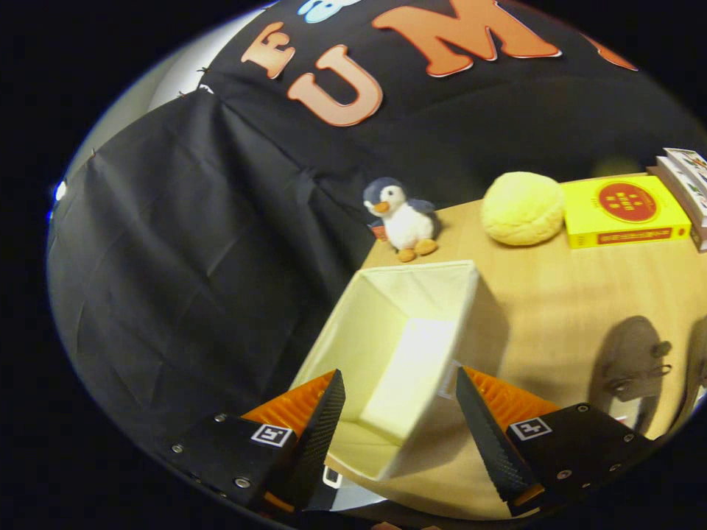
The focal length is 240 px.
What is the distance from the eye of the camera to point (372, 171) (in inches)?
31.23

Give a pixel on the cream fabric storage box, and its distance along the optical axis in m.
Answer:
(427, 294), 0.320 m

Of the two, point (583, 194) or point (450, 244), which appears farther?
point (450, 244)

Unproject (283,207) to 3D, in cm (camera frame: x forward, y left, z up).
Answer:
(89.7, 27.7, 25.3)

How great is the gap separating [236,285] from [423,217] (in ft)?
2.150

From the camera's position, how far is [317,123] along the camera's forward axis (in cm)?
69.2

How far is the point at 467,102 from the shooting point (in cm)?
39.8

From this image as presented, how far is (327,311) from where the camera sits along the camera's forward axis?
981mm

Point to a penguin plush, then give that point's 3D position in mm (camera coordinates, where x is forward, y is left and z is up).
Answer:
(401, 217), at (523, -105, 123)

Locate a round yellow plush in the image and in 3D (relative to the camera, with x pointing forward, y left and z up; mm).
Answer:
[523,208], at (308, -266, 109)

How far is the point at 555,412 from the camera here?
0.171 ft

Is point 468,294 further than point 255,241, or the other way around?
point 255,241

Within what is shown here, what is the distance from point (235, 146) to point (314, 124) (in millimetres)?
355

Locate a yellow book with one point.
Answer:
(618, 211)

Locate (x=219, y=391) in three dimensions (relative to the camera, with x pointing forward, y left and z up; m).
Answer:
(0.635, 0.498, -0.482)

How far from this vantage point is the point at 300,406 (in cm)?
9.7

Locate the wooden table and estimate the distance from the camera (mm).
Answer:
(553,294), 271 mm

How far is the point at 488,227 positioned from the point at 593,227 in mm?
196

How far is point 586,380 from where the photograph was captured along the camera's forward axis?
0.501ft

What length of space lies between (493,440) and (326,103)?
0.871m

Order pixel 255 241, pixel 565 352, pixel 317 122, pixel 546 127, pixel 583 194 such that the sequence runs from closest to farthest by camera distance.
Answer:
pixel 565 352, pixel 583 194, pixel 546 127, pixel 317 122, pixel 255 241

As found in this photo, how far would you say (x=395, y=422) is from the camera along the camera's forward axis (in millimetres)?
306
